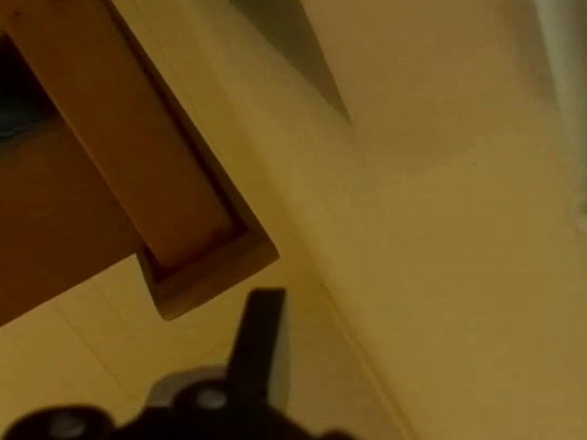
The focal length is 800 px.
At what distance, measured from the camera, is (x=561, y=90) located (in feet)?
0.471

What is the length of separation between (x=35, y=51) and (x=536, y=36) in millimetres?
244

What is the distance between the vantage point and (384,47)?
0.758 feet

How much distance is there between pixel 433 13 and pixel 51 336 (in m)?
1.464

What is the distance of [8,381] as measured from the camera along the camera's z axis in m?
1.559

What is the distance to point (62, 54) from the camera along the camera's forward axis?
33.6 cm

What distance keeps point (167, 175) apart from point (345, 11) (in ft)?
0.508

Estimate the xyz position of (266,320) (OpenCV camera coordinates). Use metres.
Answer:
(-0.005, 0.018, 0.141)

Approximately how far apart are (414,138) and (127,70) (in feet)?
0.495

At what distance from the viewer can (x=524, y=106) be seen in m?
0.165

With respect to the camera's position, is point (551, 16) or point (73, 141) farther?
point (73, 141)

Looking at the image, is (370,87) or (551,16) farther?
(370,87)

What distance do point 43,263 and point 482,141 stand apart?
0.252m

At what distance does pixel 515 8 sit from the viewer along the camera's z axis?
0.144m

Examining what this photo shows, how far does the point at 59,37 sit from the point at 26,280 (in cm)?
11.9

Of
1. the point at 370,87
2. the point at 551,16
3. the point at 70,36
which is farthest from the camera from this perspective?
the point at 70,36

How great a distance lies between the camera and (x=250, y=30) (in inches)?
23.84

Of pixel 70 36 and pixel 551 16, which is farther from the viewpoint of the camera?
pixel 70 36

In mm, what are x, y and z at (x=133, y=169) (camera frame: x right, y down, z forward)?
(-71, -23, 368)

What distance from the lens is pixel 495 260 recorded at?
249 mm

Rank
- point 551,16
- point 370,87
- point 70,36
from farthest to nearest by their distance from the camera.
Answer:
1. point 70,36
2. point 370,87
3. point 551,16

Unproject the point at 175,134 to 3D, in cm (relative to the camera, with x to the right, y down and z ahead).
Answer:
(-5.3, -3.9, 36.7)

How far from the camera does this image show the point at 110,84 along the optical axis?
0.348 m
